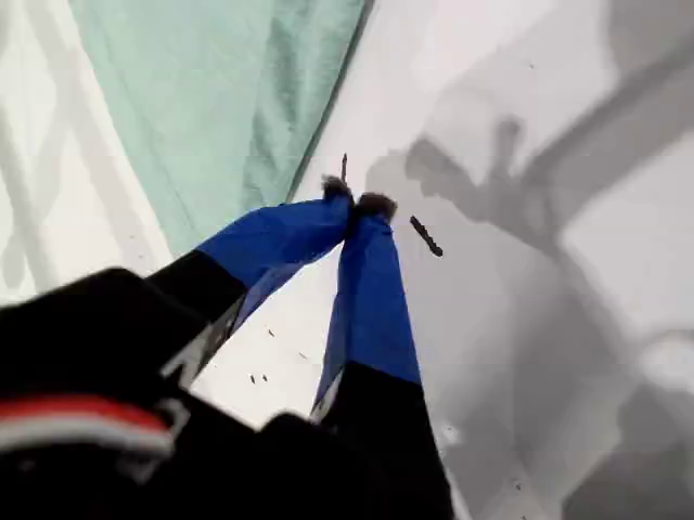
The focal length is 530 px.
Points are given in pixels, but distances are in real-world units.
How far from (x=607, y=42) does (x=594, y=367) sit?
0.085 meters

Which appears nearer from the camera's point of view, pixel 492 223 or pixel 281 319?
pixel 492 223

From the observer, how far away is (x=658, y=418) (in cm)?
13.9

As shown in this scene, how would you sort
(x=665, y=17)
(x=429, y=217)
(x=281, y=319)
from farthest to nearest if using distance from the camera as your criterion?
(x=281, y=319)
(x=429, y=217)
(x=665, y=17)

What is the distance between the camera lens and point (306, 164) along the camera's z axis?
206 millimetres

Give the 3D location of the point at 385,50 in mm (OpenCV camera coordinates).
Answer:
(13, -68, 173)

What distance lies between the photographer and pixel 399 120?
0.174m

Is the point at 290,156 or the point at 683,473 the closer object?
the point at 683,473

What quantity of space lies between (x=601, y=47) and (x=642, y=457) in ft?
0.352

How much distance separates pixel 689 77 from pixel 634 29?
17 millimetres

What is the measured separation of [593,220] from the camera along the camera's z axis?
141mm

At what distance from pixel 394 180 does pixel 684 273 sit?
88 mm

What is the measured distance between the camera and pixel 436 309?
0.178 metres

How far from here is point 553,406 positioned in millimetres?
158

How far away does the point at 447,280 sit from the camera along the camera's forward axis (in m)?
0.173

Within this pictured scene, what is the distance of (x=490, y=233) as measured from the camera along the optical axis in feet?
0.526

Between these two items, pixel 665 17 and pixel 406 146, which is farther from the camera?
pixel 406 146

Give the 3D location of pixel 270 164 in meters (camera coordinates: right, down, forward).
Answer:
(-0.030, -0.039, 0.219)

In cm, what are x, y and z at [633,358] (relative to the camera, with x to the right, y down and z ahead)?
(7.6, 2.6, 14.0)

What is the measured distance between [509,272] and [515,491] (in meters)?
0.072

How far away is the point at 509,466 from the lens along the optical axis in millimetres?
172

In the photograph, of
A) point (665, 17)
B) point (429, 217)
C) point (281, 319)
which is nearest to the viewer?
point (665, 17)
